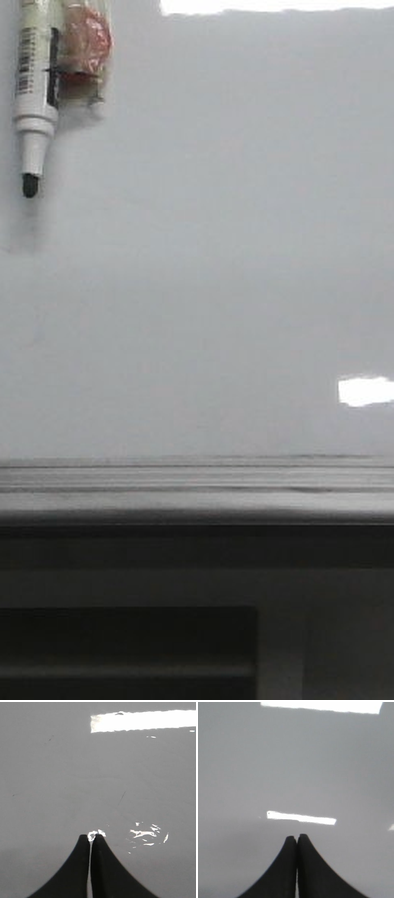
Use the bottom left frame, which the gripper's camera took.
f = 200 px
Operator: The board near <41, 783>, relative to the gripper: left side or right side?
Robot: For the board near <41, 783>, it's left.
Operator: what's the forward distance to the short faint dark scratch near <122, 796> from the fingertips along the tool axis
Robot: Around 10.8 centimetres to go.
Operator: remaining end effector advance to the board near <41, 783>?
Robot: That'd be 11.8 centimetres.
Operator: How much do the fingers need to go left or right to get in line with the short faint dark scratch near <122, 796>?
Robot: For the short faint dark scratch near <122, 796>: 3.7 centimetres to the right.
